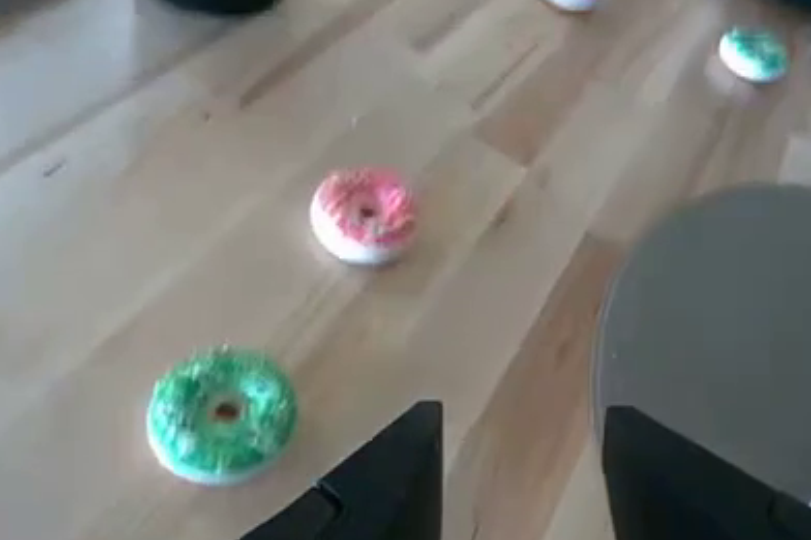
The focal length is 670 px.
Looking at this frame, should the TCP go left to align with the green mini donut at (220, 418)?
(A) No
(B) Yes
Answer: (B)
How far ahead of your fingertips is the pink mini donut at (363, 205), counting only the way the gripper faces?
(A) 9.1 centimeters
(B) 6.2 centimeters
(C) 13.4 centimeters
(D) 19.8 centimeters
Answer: (D)
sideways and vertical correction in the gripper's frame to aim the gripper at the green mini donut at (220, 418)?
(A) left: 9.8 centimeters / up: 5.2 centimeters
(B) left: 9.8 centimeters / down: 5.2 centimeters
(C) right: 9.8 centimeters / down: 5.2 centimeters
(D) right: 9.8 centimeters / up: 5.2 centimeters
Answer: (B)
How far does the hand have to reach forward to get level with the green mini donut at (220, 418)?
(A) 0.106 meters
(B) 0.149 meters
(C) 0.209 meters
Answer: (A)
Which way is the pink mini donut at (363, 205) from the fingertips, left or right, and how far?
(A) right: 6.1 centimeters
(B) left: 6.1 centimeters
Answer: (B)
